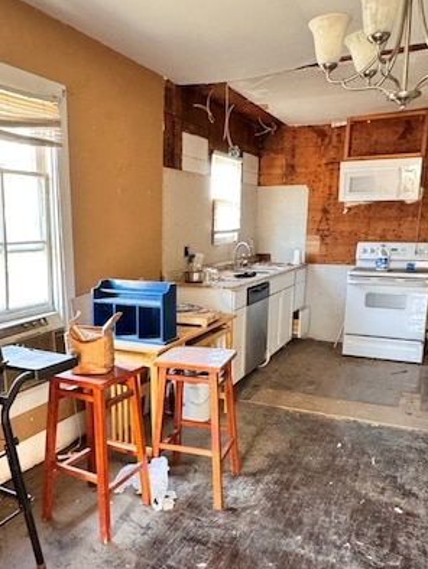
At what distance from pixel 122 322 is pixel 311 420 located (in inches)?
63.8

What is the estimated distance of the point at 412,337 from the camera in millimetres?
5057

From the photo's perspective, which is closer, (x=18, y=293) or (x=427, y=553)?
(x=427, y=553)

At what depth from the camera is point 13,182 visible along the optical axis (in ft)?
8.19

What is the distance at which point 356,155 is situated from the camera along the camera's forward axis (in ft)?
18.7

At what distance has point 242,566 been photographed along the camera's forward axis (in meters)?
1.96

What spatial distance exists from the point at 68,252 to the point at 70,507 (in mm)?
1381

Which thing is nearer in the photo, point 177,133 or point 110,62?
point 110,62

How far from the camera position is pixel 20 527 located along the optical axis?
210 cm

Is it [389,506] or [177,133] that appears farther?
[177,133]

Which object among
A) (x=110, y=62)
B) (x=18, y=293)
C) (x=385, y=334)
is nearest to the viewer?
(x=18, y=293)

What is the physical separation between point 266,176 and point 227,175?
41.7 inches

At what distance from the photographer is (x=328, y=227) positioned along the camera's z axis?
19.3 ft

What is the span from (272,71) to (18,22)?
189 centimetres

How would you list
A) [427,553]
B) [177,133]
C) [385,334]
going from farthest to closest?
[385,334] → [177,133] → [427,553]

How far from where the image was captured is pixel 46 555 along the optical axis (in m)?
1.93

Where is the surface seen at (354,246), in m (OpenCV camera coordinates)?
(1.53, -0.37, 5.81)

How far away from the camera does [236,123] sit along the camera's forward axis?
5.30 m

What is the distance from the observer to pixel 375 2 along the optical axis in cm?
160

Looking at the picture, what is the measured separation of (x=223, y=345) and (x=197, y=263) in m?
0.98

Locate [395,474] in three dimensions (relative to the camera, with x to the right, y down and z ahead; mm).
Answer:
(1006, 1092, 2812)

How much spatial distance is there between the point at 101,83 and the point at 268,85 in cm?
164

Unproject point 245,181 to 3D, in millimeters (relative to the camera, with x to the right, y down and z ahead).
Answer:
(298, -1077, 5610)
